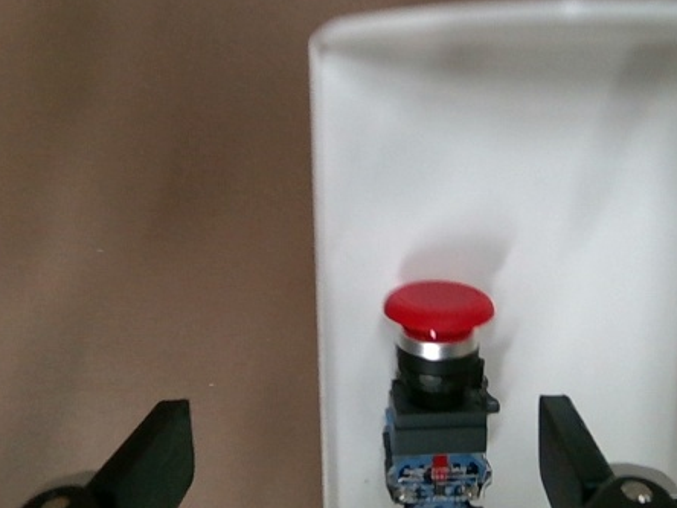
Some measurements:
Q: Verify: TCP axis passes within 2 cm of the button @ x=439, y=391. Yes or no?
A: No.
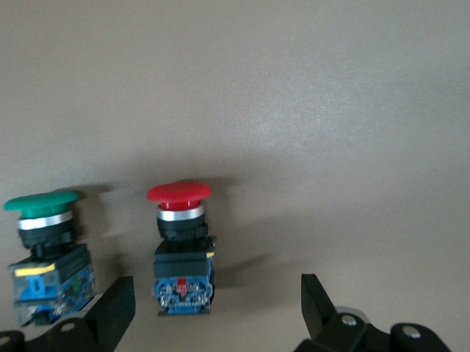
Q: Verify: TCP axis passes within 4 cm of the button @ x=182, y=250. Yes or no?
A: Yes.
